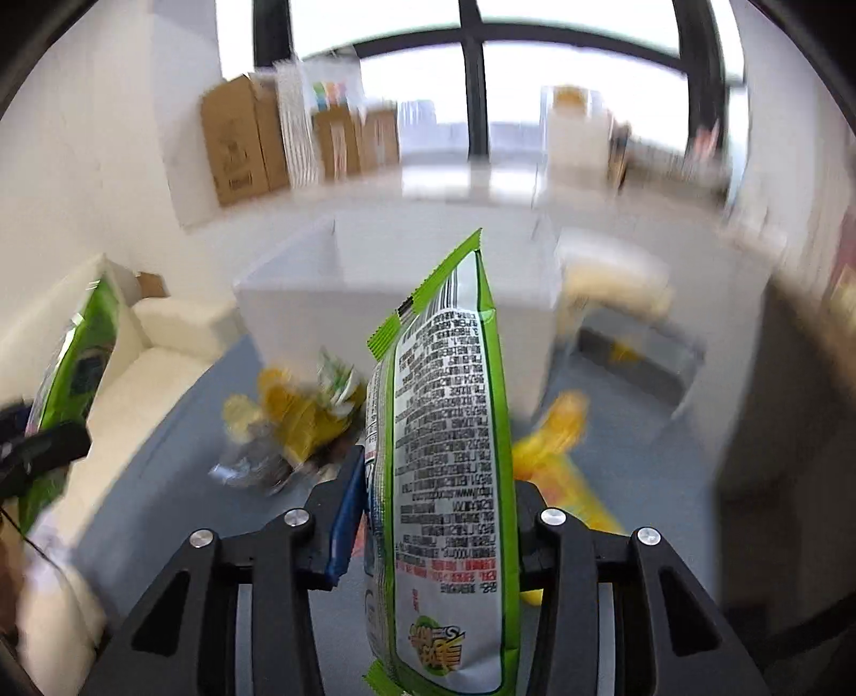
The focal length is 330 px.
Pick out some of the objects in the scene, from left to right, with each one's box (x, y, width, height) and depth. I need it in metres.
cardboard box: [136, 271, 33, 28], 0.915 m
cardboard box: [201, 75, 88, 131], 0.604 m
white box: [235, 202, 326, 216], 0.245 m
yellow snack bag: [258, 368, 107, 98], 0.247 m
cardboard box: [312, 105, 49, 76], 0.661 m
cardboard box: [358, 106, 42, 66], 0.742 m
yellow snack bag: [512, 391, 111, 215], 0.237 m
white box: [547, 109, 65, 71], 0.596 m

